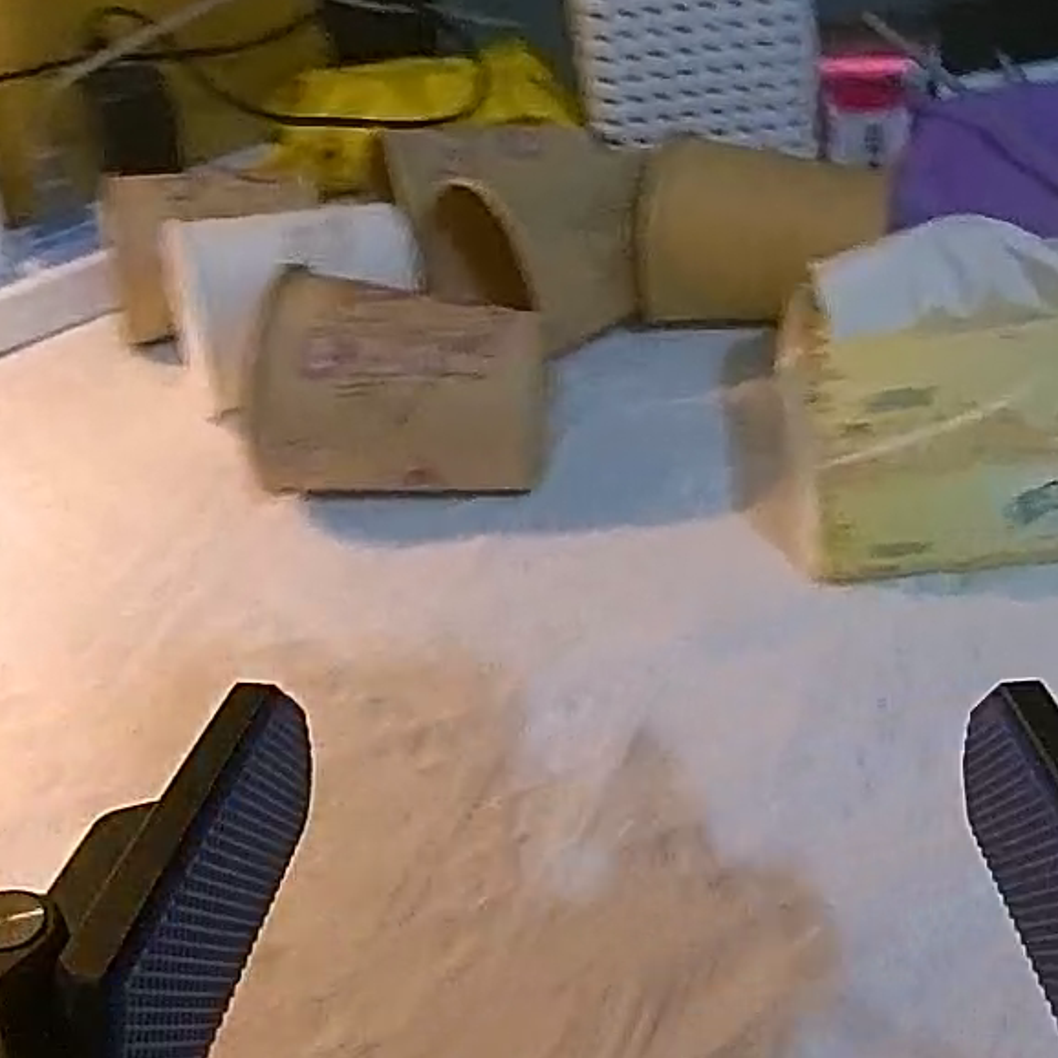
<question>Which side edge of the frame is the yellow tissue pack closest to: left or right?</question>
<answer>right</answer>
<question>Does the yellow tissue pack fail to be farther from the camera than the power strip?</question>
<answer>yes</answer>
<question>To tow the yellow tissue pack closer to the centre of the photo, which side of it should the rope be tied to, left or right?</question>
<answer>left</answer>
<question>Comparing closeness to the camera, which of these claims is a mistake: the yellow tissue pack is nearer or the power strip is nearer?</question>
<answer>the power strip is nearer</answer>
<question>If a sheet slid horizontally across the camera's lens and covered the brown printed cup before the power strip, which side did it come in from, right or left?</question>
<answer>right</answer>
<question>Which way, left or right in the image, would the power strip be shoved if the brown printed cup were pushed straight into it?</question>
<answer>left</answer>
